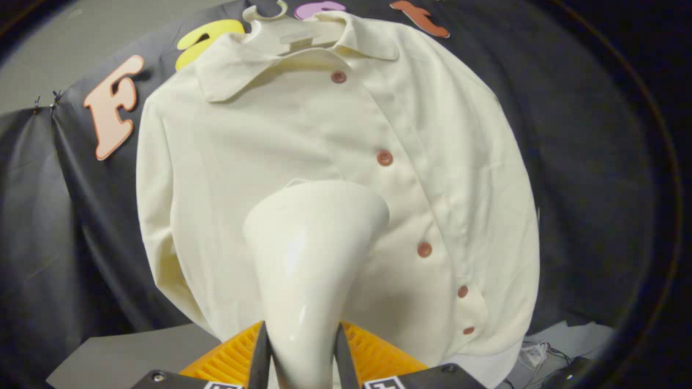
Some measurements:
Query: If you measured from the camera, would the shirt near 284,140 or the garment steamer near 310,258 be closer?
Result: Comparing the shirt near 284,140 and the garment steamer near 310,258, the smaller distance from the camera belongs to the garment steamer.
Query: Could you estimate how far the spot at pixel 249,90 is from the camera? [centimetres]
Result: Along the camera's viewing axis, the spot at pixel 249,90 is 20.6 cm out.
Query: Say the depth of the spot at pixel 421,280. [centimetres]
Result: The spot at pixel 421,280 is at a depth of 20.3 cm.
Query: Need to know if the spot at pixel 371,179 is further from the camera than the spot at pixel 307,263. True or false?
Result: True
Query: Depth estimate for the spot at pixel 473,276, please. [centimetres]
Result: The z-distance from the camera to the spot at pixel 473,276 is 21.9 cm.
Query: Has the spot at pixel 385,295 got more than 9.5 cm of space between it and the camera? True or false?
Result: True
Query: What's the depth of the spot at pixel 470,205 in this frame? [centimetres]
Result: The camera sees the spot at pixel 470,205 at a depth of 22.8 cm.
